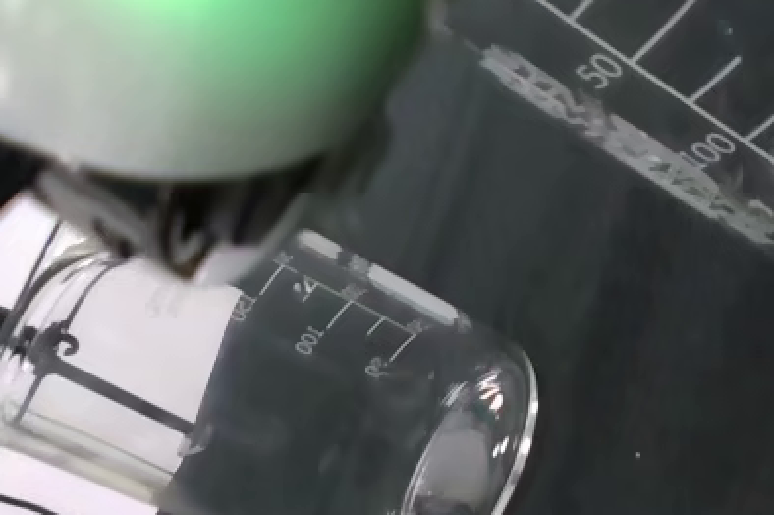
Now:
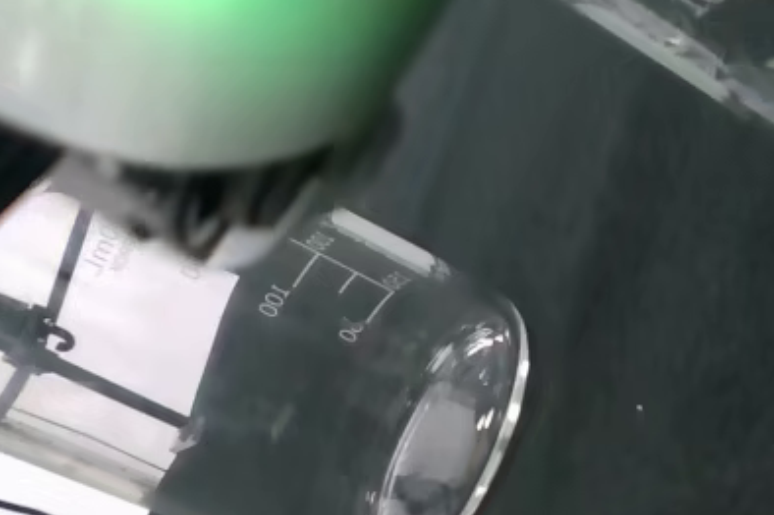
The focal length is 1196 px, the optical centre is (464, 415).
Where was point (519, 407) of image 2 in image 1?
[531, 442]
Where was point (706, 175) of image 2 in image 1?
[696, 254]
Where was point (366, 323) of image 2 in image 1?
[390, 361]
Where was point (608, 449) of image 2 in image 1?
[611, 489]
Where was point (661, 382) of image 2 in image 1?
[657, 434]
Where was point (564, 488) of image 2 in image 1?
out of view
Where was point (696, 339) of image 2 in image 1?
[688, 400]
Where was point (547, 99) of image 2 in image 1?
[550, 157]
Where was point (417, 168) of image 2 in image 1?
[423, 203]
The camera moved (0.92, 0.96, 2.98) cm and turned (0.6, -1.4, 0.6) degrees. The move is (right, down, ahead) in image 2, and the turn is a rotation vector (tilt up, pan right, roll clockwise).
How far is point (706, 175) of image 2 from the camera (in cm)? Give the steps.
Same point in image 1: (696, 254)
Lens distortion: small
Without the rotation = (696, 254) rotated by (-0.6, 1.4, -0.6) degrees = (724, 263)
Shift in y = 263 - 175 = 88 px
Pixels from centre = 263 - 415 = -152 px
Depth = (focal length * move down - pixels from centre * move ahead) / shift = (1196 * 0.96 - (-152) * 2.98) / 88 = (1148.16 - (-452.96)) / 88 = 1601.12 / 88 = 18.2 cm
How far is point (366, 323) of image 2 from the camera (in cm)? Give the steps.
Same point in image 1: (390, 361)
Lens distortion: small
Without the rotation = (390, 361) rotated by (-0.6, 1.4, -0.6) degrees = (419, 374)
Shift in x = 419 - 366 = 53 px
Pixels from centre = 419 - 464 = -45 px
Depth = (focal length * move right - pixels from centre * move ahead) / shift = (1196 * 0.92 - (-45) * 2.98) / 53 = (1100.32 - (-134.1)) / 53 = 1234.42 / 53 = 23.3 cm
